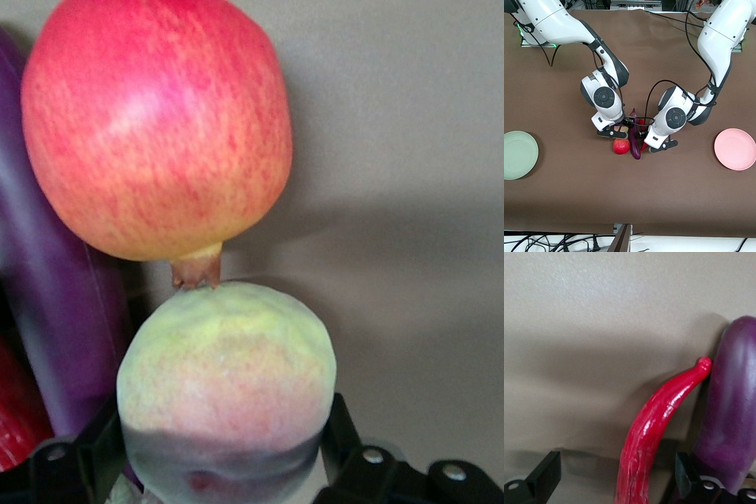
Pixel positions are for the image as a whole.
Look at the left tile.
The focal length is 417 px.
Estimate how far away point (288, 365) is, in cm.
11.3
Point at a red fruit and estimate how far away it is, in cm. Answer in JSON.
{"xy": [154, 128], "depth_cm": 8.9}
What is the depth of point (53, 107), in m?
0.09
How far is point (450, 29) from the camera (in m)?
0.14
